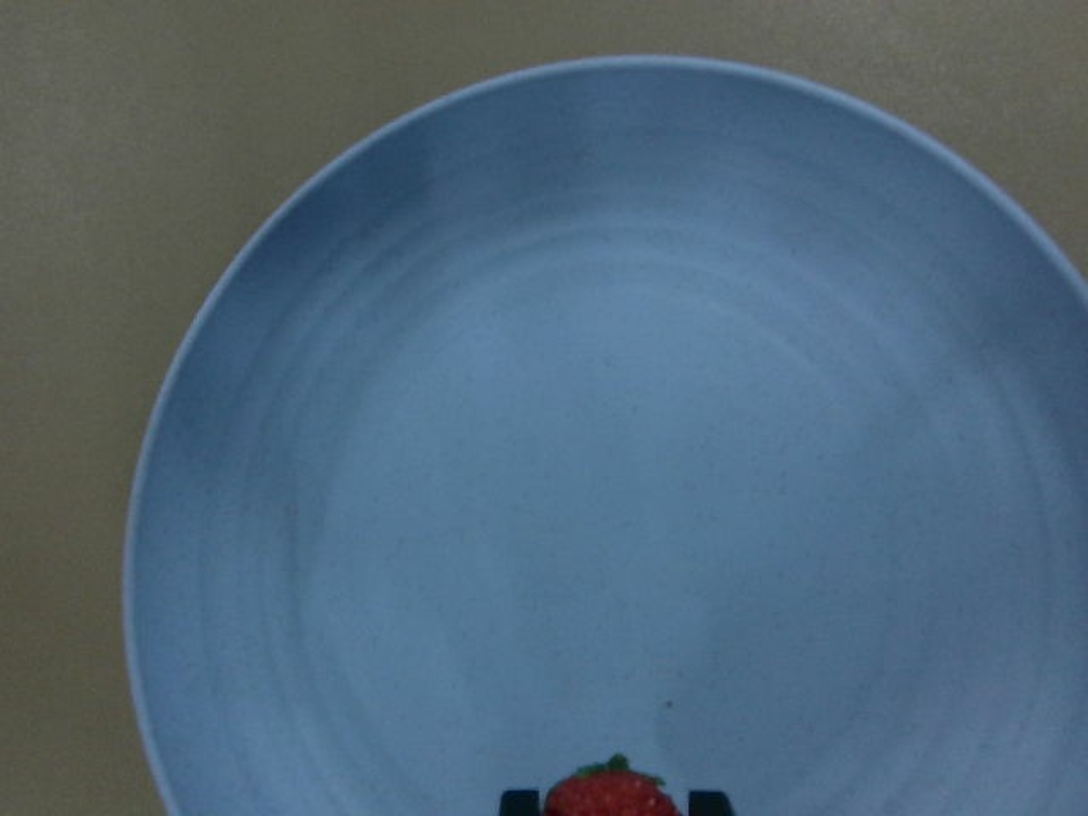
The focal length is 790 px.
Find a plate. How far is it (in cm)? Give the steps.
Pixel: (633, 412)
Edge pixels: (606, 60), (606, 755)
Apparent size = 755 - 60 = 695 px
True size ≈ 16.3 cm
Distance = focal length * true size / apparent size = 790 * 16.3 / 695 = 18.5 cm
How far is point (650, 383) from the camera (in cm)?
19.6
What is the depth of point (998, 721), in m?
0.167
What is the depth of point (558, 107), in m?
0.188
